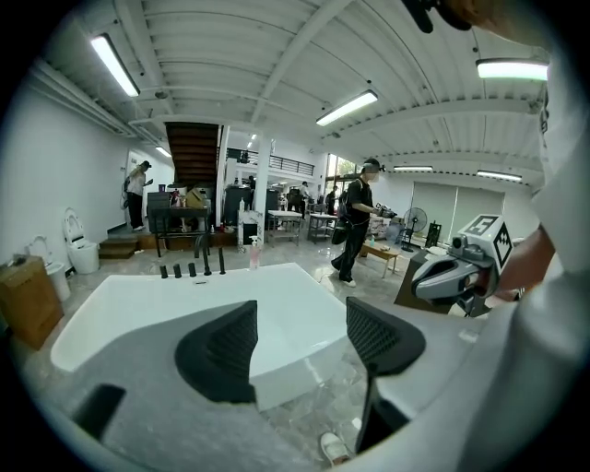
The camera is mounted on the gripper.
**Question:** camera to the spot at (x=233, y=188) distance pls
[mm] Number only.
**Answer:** 2847

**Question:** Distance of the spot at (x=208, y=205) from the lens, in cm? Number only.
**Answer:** 301.4

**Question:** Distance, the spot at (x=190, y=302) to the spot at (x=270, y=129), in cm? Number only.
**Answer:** 341.4

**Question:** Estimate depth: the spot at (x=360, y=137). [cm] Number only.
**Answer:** 288.4

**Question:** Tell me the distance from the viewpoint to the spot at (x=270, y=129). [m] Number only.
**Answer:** 2.663

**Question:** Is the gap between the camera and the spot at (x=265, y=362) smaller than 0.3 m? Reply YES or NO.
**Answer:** NO.

